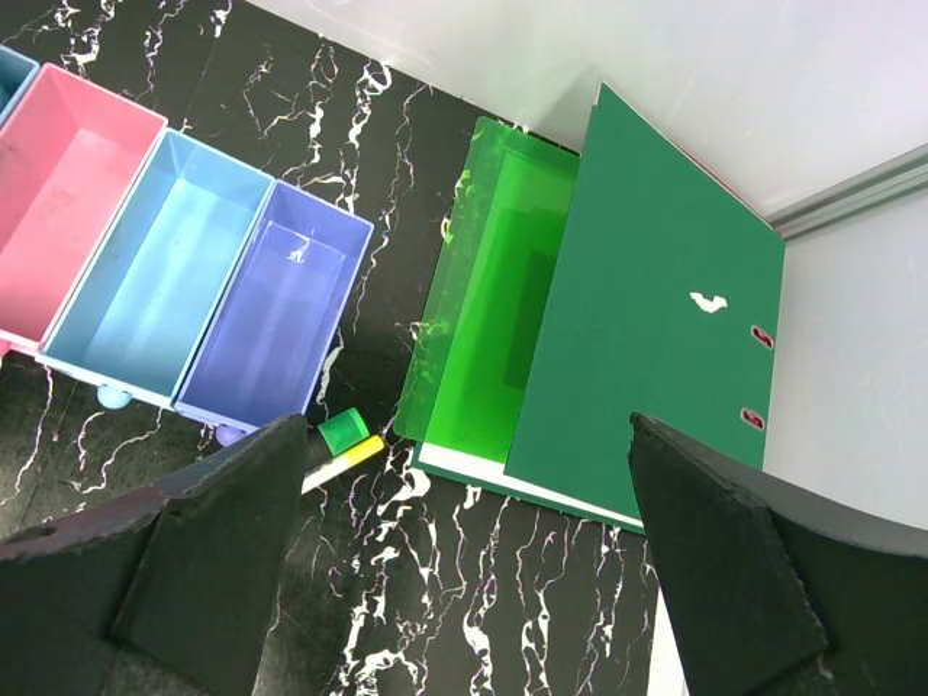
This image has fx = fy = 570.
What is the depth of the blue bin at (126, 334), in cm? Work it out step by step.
Physical span: about 8.8 cm
Edges: (103, 244), (214, 306)
Span in pixels = sqrt((214 - 103)^2 + (306 - 244)^2) = 127 px
Depth = focal length * physical span / span in pixels = 570 * 8.8 / 127 = 39.5 cm
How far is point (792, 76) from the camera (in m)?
0.441
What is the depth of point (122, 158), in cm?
41.6
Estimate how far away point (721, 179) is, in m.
0.580
